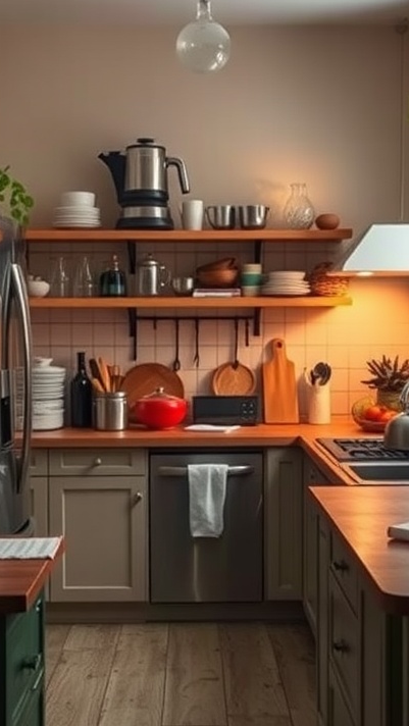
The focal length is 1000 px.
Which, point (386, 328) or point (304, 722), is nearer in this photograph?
point (304, 722)

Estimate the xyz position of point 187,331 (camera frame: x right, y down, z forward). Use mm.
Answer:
(-86, -154, 4949)

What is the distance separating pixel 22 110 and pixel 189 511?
213 cm

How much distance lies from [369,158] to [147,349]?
1.45 metres

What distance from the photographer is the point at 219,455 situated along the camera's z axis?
4387mm

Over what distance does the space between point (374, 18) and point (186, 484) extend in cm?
240

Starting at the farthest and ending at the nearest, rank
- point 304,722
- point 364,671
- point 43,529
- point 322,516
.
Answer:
point 43,529 > point 304,722 > point 322,516 > point 364,671

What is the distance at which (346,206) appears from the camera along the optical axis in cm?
494

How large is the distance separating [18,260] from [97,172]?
1258 millimetres

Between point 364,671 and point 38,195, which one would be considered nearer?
point 364,671

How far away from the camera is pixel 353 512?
2653 millimetres

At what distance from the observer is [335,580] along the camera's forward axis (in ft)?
8.72

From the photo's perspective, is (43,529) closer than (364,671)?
No

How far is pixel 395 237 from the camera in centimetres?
436

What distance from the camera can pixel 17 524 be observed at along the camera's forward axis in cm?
365

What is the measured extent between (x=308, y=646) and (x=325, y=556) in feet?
4.75

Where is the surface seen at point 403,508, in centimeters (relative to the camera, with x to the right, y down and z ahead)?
(54, 39, 272)

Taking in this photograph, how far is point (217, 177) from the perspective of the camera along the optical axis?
492 cm

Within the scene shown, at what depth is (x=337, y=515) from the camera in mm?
2623

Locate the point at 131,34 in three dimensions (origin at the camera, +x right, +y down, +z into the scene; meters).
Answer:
(-0.36, -1.61, 4.88)

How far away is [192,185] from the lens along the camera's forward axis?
491 cm

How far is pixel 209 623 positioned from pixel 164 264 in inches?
68.2

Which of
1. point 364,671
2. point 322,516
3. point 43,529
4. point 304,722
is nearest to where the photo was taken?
point 364,671
